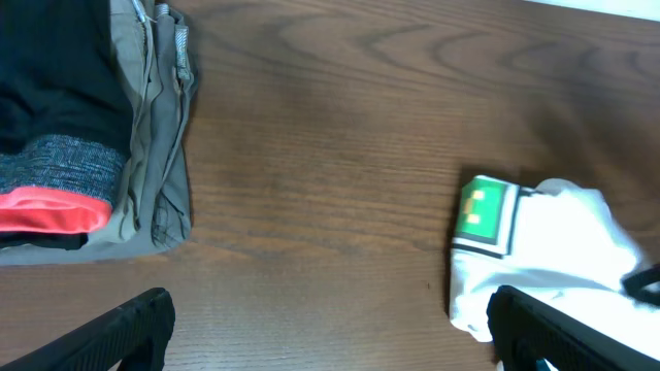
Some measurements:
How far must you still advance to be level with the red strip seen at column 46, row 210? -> 127 mm
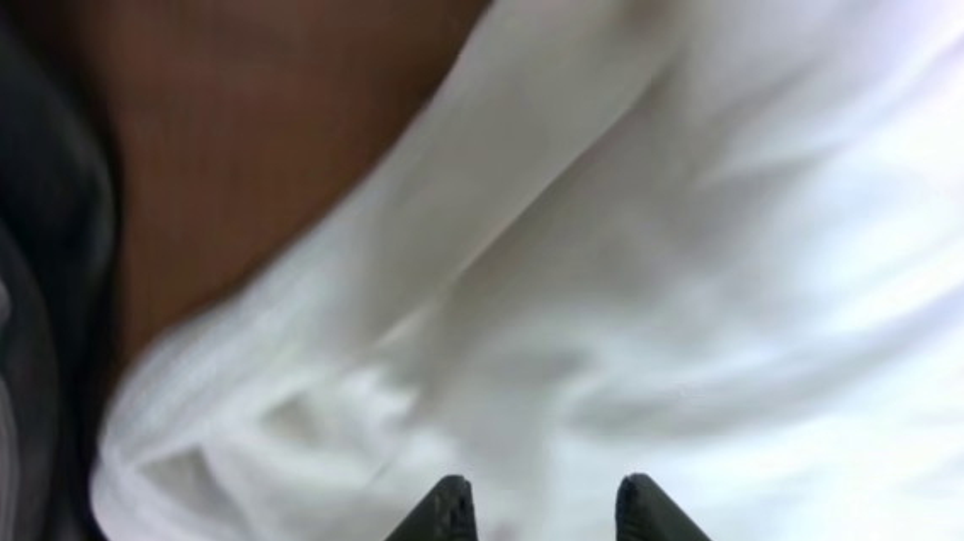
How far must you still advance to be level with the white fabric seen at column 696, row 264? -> 64 mm
